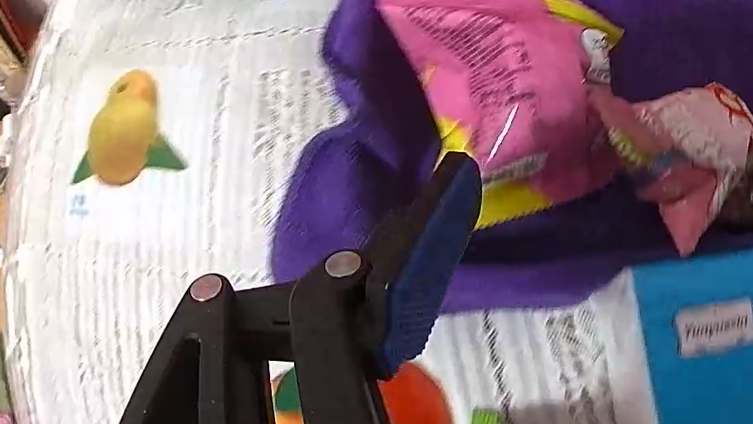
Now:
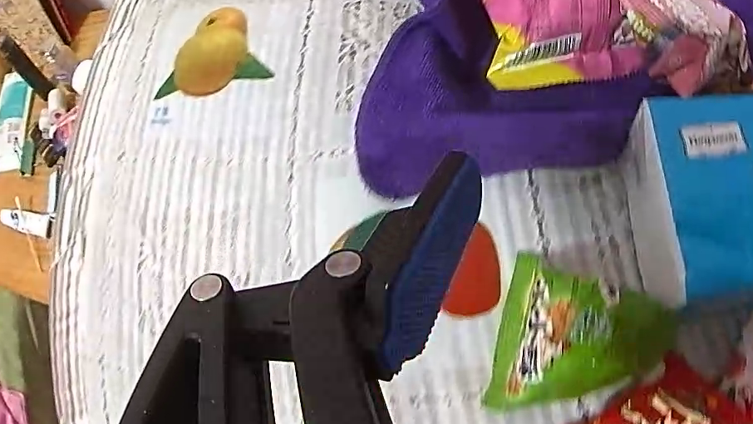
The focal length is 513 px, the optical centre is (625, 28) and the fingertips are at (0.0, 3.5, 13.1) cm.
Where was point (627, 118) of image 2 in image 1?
[605, 270]
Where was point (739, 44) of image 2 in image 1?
out of view
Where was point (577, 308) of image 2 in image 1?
out of view
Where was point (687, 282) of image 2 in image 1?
out of view
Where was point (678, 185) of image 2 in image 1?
[667, 391]
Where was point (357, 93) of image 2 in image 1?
[276, 202]
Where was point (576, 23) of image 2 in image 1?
[539, 142]
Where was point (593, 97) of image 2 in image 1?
[561, 238]
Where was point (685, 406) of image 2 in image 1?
out of view
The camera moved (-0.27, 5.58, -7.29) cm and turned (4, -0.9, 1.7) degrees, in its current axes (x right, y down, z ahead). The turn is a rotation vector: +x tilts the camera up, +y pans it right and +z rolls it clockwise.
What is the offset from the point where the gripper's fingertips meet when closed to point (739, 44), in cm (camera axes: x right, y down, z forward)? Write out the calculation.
Same point in image 1: out of view, so can't triangulate
Depth by eye ≈ 25.6 cm
Right of the camera = (x - centre x) * depth / focal length = (739 - 625) * 25.6 / 513 = 5.7 cm
Down from the camera = (y - centre y) * depth / focal length = (44 - 28) * 25.6 / 513 = 0.8 cm
From the fingertips = (right, down, depth) - fingertips = (5.7, 0.8, 25.6) - (0.0, 3.5, 13.1) = (5.7, -2.7, 12.5) cm
Between the fingers? no
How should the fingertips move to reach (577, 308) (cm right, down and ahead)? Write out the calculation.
Same point in image 1: out of view, so can't triangulate
Depth by eye ≈ 16.4 cm
Right of the camera ≈ -1.7 cm
Down from the camera ≈ 10.1 cm
From the fingertips = (right, down, depth) - fingertips = (-1.7, 10.1, 16.4) - (0.0, 3.5, 13.1) = (-1.7, 6.6, 3.3) cm
Between the fingers? no
